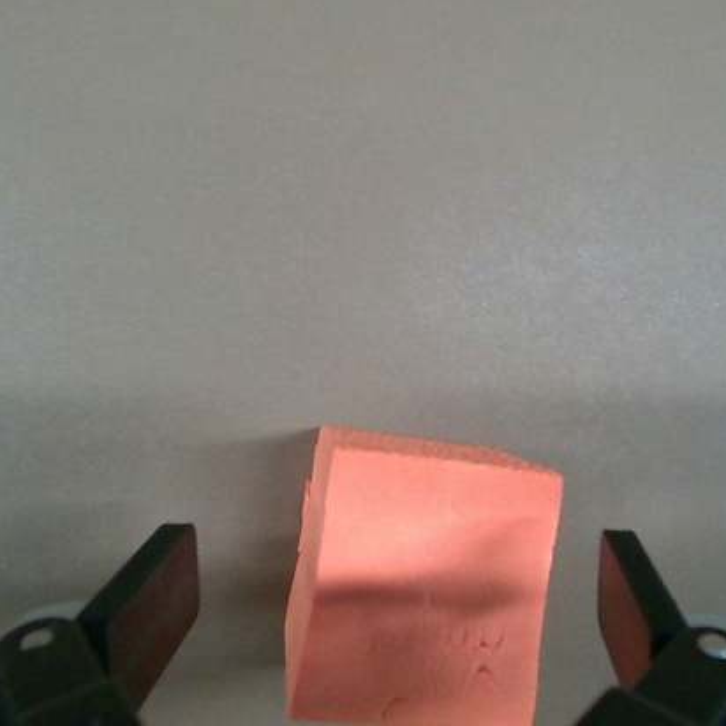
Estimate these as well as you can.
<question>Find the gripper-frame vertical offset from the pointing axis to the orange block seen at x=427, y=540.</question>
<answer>Up: 0.9 cm.</answer>
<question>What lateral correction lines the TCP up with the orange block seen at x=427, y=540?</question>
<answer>Right: 0.7 cm.</answer>
